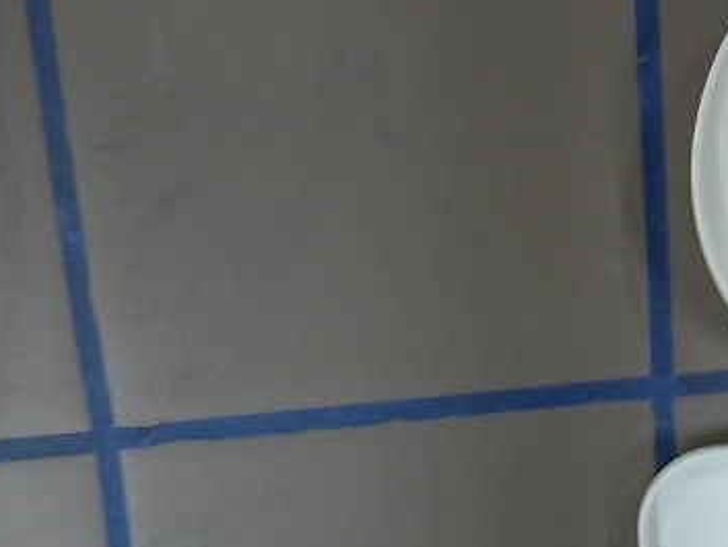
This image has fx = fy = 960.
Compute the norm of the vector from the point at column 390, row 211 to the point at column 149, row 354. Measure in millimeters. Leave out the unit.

116

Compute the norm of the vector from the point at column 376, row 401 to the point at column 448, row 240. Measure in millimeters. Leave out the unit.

74

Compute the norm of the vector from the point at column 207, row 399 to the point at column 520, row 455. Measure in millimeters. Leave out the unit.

135

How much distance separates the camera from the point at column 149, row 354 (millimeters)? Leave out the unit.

405

